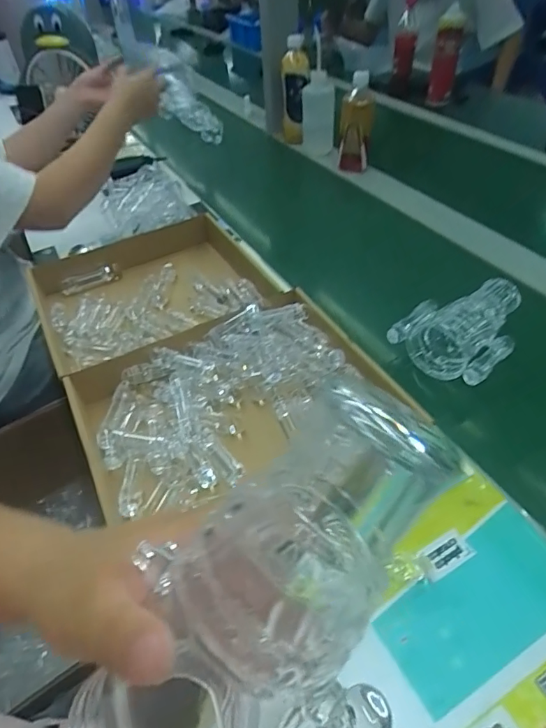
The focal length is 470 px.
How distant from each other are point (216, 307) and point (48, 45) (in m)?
0.866

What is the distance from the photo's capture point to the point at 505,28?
1.555m

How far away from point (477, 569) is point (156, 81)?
0.904 metres

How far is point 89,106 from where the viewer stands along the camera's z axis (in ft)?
3.029

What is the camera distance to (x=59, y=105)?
0.944 m

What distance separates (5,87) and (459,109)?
1424 millimetres

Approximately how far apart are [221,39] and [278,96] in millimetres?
1126

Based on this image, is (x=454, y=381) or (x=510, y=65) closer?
(x=454, y=381)

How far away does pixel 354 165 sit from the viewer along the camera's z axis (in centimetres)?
100.2

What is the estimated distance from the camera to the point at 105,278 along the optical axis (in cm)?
74.5

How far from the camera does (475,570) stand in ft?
1.363

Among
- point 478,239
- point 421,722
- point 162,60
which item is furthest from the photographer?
point 478,239

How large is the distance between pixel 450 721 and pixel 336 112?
1069 millimetres

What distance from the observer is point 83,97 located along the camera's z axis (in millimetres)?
906

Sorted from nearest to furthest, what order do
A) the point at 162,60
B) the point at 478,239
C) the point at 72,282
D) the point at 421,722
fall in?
the point at 421,722
the point at 72,282
the point at 162,60
the point at 478,239

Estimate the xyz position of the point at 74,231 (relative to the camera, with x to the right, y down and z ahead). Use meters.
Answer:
(-0.339, -0.226, 0.796)

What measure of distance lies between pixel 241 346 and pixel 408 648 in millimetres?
349

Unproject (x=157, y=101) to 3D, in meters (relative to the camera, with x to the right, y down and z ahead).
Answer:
(-0.217, -0.492, 0.875)

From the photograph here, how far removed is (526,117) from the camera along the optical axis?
61.11 inches

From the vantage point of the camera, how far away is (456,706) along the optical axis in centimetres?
34.9

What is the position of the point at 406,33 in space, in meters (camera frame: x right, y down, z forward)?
(0.348, -0.860, 1.216)

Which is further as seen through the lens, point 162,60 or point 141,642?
point 162,60

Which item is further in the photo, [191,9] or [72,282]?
[191,9]
